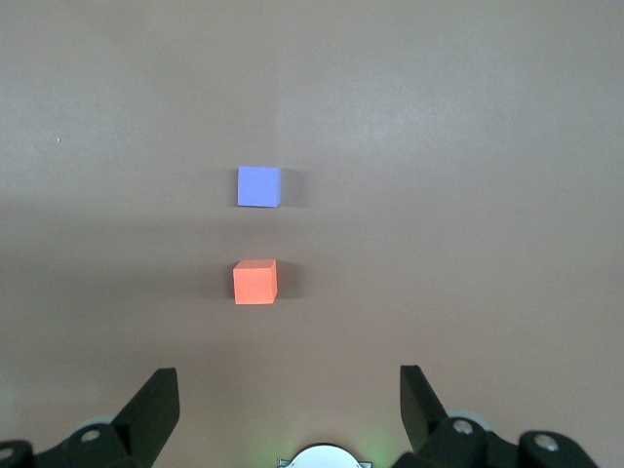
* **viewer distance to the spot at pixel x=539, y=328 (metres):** 0.676
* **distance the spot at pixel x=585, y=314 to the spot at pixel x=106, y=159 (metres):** 0.883
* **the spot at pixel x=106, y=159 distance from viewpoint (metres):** 0.640
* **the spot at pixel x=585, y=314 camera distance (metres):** 0.668
